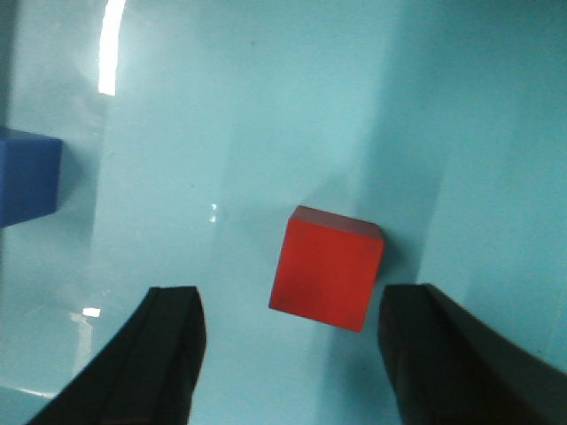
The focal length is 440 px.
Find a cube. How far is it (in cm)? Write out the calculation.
Position in the image: (331, 251)
Edge pixels: (280, 256), (374, 279)
Size in pixels = √((374 - 280)² + (279 - 256)²) = 97 px
Real size ≈ 3.4 cm
Depth = focal length · real size / size in pixels = 440 · 3.4 / 97 = 15.4 cm
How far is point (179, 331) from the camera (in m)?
0.093
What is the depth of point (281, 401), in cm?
20.3
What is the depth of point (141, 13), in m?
0.191
